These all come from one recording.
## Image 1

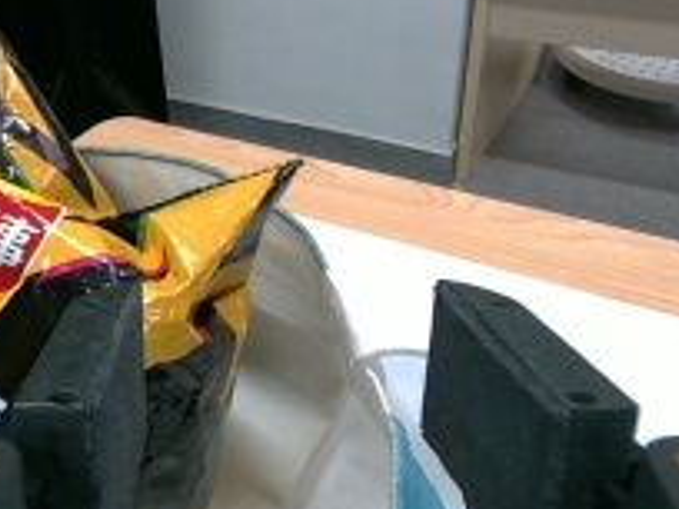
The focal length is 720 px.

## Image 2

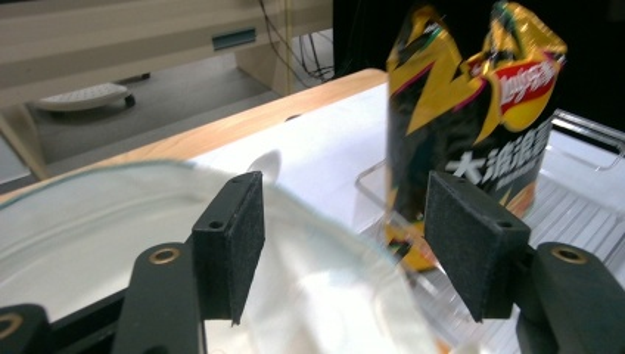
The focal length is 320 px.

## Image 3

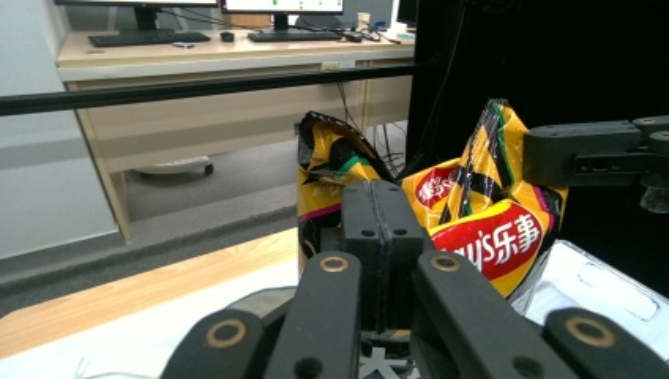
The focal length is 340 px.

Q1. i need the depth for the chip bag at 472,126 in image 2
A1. About 18.4 cm.

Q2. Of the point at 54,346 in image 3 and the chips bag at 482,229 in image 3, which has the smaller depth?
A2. The chips bag at 482,229 in image 3.

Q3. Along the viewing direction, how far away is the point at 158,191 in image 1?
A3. About 24.3 cm.

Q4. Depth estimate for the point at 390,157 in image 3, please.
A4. About 201.1 cm.

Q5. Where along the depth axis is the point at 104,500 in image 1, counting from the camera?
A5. About 7.2 cm.

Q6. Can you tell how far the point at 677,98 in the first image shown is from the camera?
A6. About 172.2 cm.

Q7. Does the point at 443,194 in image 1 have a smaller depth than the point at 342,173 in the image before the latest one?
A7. No.

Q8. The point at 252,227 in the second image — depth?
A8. About 8.9 cm.

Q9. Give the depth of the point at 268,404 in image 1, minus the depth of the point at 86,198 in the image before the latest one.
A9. 8.3 cm.

